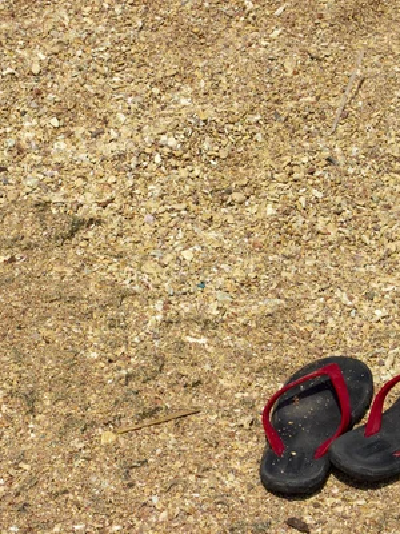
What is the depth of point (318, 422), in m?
2.383
